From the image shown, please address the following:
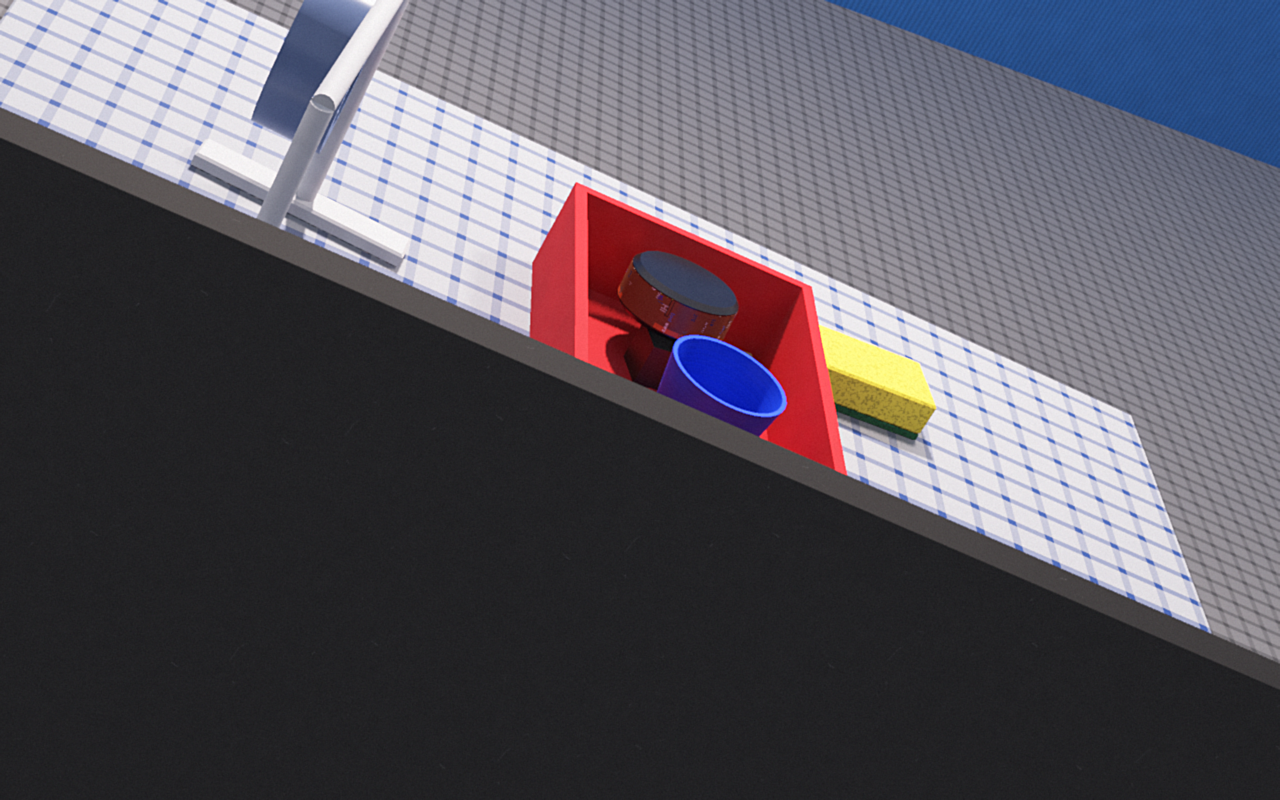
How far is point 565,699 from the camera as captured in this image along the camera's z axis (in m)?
0.85

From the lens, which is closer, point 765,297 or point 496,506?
point 496,506

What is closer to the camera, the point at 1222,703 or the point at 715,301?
the point at 1222,703

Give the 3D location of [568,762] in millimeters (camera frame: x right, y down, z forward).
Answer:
(-28, 142, 871)

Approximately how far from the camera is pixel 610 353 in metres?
1.61

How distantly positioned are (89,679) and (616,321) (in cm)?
84.4

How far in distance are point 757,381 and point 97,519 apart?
76.5 centimetres

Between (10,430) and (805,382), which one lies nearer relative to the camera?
(10,430)

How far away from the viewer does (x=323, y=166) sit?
154.3cm

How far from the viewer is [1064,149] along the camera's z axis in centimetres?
539.0

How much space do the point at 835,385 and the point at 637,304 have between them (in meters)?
0.20

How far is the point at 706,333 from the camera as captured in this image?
158.9 centimetres

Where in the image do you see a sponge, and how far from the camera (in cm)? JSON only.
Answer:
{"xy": [877, 385], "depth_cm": 170.5}

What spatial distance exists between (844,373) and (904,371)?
2.90 inches

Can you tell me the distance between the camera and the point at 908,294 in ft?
13.72

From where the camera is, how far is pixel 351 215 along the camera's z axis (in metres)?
1.57

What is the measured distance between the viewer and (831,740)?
86.6 cm

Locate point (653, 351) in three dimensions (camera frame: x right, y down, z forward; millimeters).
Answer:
(10, -34, 1576)
